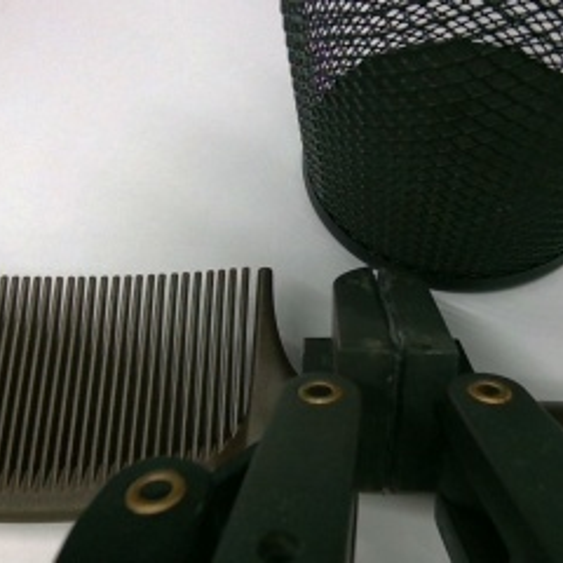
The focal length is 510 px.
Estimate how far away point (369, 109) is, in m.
0.084
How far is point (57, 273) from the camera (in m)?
0.132
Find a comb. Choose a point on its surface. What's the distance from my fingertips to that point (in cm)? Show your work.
Where the fingertips would meet: pixel (372, 310), depth ≈ 11.2 cm
Comb: pixel (24, 381), depth ≈ 11.1 cm
Forward = object depth - fingertip depth = 11.1 - 11.2 = -0.1 cm
Right of the fingertips ≈ -7.6 cm
Down from the fingertips ≈ 1.5 cm
Total distance = √(forward² + right² + down²) = √((-0.1)² + (-7.6)² + 1.5²) = 7.7 cm
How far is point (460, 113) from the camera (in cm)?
7.9
